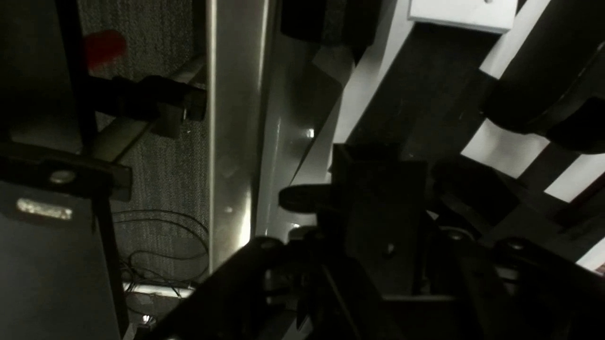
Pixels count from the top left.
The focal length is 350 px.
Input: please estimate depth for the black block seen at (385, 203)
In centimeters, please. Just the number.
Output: 13.4
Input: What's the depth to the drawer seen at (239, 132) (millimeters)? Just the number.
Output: 114
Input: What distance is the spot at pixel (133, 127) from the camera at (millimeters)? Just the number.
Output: 191
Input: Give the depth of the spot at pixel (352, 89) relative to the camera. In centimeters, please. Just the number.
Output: 17.5
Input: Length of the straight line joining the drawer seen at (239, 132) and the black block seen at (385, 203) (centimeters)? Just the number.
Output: 6.2
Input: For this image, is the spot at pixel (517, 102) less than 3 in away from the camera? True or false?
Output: false
